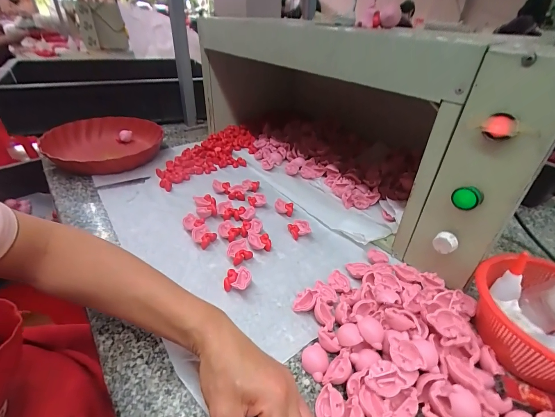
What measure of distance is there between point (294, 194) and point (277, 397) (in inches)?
15.95

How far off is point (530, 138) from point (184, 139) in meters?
0.737

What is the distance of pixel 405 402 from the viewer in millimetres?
260

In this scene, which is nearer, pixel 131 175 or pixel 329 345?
pixel 329 345

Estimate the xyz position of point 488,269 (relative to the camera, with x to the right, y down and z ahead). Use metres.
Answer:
(0.253, 0.073, 0.339)

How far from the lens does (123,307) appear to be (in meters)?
0.264

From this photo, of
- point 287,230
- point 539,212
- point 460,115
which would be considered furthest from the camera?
point 539,212

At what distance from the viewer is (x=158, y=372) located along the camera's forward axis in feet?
0.933

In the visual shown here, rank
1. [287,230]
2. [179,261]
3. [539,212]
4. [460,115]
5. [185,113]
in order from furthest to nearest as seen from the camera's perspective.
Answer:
1. [185,113]
2. [539,212]
3. [287,230]
4. [179,261]
5. [460,115]

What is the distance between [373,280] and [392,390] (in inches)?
5.46

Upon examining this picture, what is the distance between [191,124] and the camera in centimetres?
85.8

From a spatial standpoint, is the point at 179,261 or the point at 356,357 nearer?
the point at 356,357

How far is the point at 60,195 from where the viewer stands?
532 mm

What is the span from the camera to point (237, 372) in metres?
0.221

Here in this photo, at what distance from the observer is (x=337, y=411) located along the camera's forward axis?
0.822ft

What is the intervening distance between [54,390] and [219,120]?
0.894 meters

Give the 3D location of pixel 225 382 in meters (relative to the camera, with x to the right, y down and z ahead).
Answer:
(-0.041, 0.135, 0.220)

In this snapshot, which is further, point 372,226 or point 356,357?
point 372,226

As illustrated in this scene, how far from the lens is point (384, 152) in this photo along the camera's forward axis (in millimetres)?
672

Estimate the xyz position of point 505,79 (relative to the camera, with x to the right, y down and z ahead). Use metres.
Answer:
(0.216, -0.122, 0.268)

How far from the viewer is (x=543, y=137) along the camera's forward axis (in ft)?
0.863

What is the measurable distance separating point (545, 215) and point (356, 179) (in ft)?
1.236

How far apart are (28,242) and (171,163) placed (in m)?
0.376
